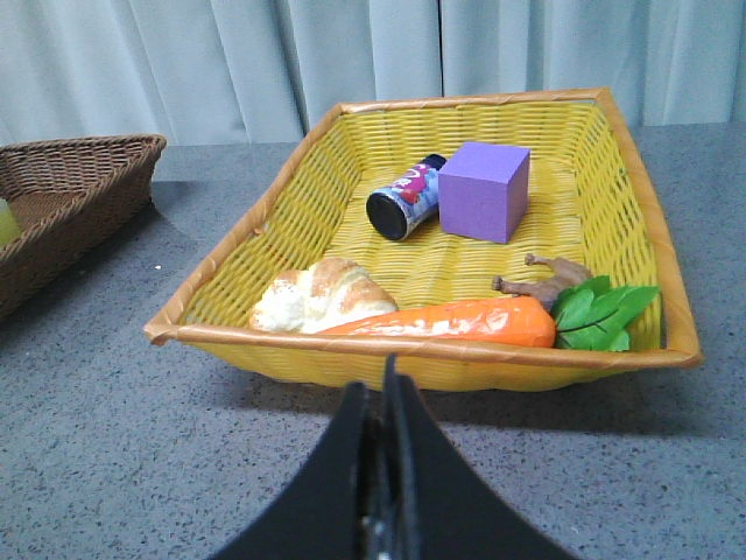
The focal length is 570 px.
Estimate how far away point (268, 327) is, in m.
0.36
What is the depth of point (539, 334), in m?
0.30
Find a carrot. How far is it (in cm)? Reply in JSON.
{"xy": [519, 321], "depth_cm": 30.1}
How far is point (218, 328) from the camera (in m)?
0.31
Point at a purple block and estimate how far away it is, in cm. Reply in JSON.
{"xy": [483, 181], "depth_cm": 45.2}
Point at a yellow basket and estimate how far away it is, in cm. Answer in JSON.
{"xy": [595, 215], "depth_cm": 45.7}
